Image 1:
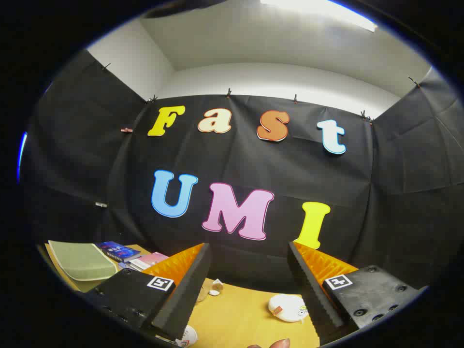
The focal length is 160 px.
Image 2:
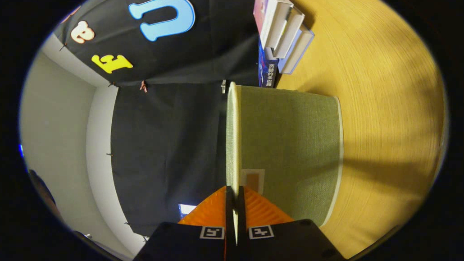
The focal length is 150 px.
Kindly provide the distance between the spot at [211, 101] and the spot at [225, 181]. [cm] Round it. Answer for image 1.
Around 69 cm.

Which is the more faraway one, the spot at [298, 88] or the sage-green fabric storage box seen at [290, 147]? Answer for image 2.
I'd go with the spot at [298, 88].

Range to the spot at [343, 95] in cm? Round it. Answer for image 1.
Approximately 90 cm.

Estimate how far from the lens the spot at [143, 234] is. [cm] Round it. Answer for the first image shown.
Approximately 92 cm.

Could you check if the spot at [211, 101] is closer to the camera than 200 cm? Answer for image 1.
yes

